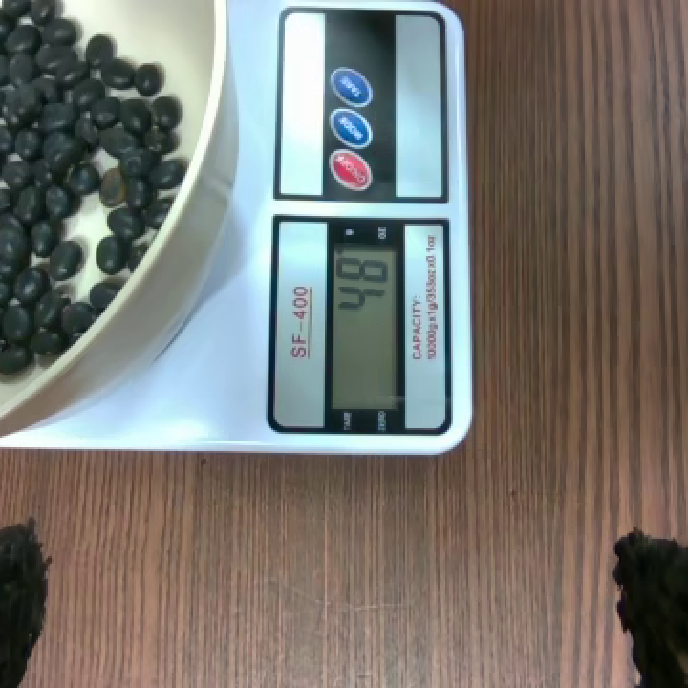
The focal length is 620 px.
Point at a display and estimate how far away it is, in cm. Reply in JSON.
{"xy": [365, 264], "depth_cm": 19.6}
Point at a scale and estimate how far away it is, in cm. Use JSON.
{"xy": [314, 364], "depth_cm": 19.1}
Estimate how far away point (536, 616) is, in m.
0.194
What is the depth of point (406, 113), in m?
0.203
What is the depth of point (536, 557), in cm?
19.7
